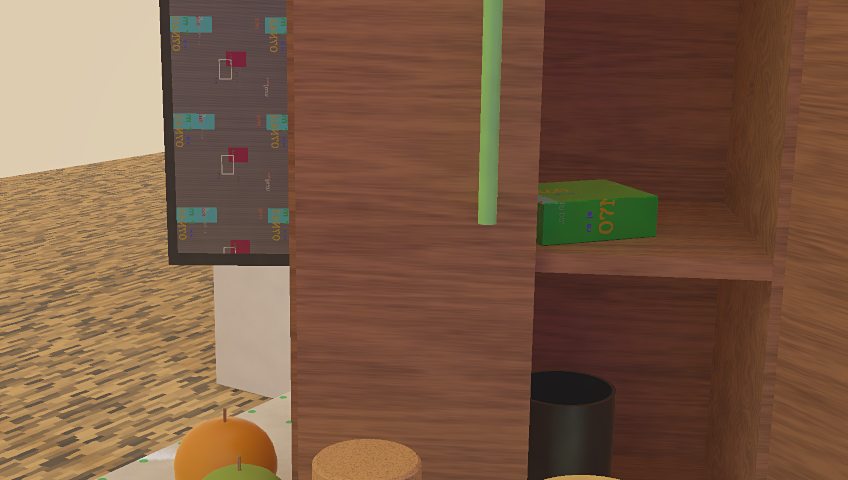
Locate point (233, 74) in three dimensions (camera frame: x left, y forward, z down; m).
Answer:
(0.169, 1.019, -0.147)

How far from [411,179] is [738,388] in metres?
0.286

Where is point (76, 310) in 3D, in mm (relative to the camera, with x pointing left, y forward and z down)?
(1105, 3648, 224)

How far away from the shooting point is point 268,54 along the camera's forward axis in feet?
3.332

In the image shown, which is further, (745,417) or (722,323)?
(722,323)

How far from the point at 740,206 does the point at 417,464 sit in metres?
0.328

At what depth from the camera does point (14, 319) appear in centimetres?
354.5

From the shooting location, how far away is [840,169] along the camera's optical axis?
0.658m

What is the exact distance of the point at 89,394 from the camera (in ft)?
9.598

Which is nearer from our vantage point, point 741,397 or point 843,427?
point 843,427

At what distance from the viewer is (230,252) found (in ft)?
3.462

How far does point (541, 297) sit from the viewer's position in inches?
36.11

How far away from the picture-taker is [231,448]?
0.824 metres

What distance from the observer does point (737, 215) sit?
32.60 inches

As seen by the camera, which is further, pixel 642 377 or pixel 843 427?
pixel 642 377

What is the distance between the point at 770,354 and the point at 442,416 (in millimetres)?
209

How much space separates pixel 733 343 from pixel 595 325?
0.413 feet
